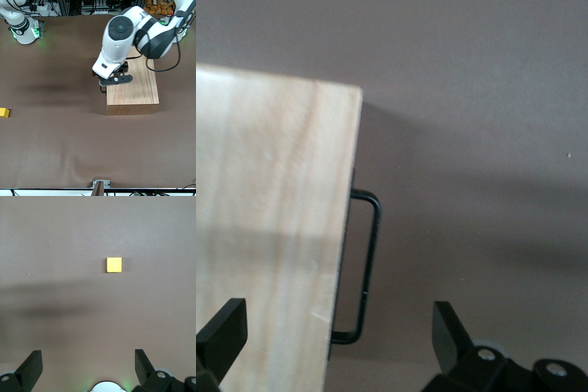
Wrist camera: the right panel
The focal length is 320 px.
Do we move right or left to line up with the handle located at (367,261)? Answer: Right
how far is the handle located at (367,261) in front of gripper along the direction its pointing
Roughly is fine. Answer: 0.15 metres
